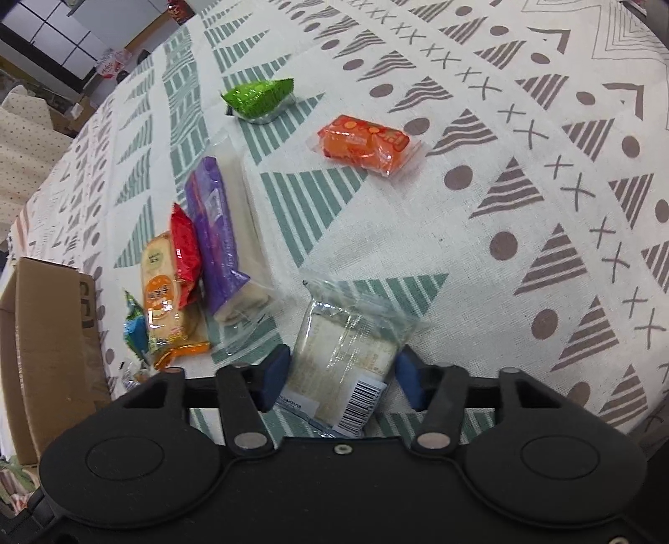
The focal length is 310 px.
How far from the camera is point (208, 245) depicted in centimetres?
17.9

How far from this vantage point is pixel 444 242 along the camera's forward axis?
16.0 cm

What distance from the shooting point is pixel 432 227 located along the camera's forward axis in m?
0.164

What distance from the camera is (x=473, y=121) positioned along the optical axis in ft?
0.551

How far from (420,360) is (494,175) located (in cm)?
11.5

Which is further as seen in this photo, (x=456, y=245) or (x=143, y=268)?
(x=143, y=268)

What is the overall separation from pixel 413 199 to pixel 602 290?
12.2cm

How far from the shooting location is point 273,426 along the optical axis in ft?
0.520

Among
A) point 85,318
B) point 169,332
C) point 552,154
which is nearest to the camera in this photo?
point 552,154

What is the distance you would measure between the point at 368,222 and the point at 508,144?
0.099m

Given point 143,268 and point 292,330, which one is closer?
point 292,330

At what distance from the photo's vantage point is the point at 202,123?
25.4cm

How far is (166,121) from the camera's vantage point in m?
0.287

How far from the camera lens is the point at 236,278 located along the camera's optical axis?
165mm

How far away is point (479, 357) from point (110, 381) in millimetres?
310

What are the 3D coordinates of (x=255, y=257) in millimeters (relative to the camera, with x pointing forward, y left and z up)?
(184, 53, 11)

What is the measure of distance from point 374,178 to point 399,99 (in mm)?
68

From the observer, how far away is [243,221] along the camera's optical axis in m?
0.192

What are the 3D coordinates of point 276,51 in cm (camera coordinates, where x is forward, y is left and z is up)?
(25.2, 6.8, 22.7)

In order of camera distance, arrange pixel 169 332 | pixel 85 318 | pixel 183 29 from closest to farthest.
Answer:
pixel 169 332
pixel 85 318
pixel 183 29

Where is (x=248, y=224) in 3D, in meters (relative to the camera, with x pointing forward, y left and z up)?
(0.195, 0.061, 0.033)

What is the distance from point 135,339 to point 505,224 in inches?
9.97
